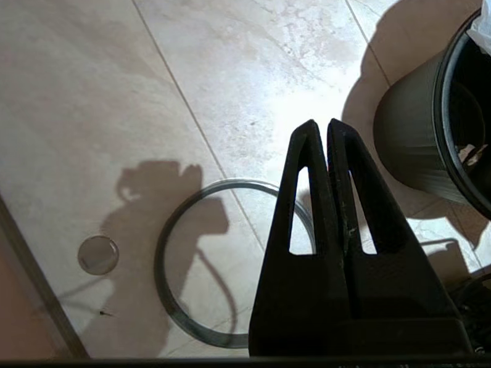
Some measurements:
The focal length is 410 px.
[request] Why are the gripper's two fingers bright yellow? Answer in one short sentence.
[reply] The gripper's fingers are actually black, not yellow.
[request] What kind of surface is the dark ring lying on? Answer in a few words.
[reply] A light tiled floor
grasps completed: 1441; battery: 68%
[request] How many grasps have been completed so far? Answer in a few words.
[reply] 1441 grasps
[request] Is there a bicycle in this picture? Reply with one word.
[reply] No
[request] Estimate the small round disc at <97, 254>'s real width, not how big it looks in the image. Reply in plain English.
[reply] Probably around 6.1 cm.
